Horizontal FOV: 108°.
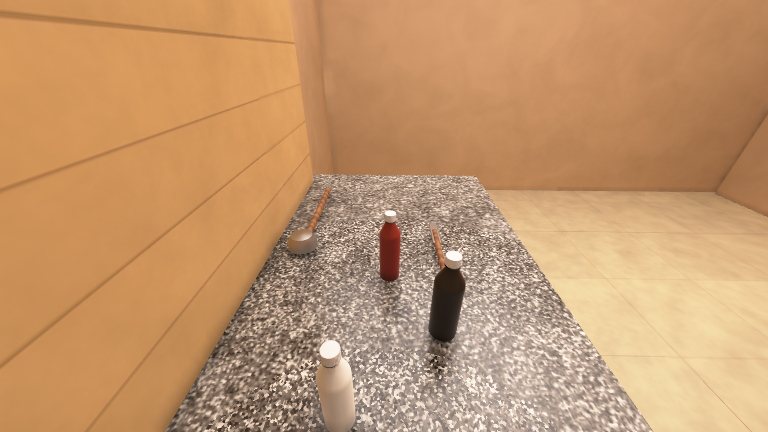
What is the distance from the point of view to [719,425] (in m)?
1.204

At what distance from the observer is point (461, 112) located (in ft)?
9.322

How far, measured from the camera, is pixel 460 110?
2.832 m

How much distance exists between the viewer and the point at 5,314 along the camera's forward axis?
22.3cm

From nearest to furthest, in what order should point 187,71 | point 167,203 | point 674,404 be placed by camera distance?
point 167,203
point 187,71
point 674,404

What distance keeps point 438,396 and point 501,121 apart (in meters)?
2.975

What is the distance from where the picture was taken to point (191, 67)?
0.430 metres

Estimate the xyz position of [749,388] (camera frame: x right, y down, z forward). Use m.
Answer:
(1.753, 0.827, 1.337)

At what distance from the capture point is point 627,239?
2.405 m

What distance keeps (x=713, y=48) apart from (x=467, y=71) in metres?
2.197

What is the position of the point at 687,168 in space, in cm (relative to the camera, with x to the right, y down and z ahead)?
(337.0, -52.7, 309.6)

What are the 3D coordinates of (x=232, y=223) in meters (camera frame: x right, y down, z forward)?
(-0.298, 0.015, 0.548)

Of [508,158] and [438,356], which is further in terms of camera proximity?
[508,158]

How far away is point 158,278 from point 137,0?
345 millimetres

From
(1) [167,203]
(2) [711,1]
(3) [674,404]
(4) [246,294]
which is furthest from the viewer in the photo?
(2) [711,1]

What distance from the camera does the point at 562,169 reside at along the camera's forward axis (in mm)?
3128

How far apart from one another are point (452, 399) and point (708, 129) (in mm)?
4240

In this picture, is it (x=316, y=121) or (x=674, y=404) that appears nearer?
(x=674, y=404)

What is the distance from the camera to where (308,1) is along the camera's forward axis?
6.983ft

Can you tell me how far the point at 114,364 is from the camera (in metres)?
0.313

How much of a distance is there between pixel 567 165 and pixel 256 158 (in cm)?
342.0

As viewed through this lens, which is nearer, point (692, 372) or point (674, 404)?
point (674, 404)

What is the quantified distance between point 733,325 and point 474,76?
8.316 ft
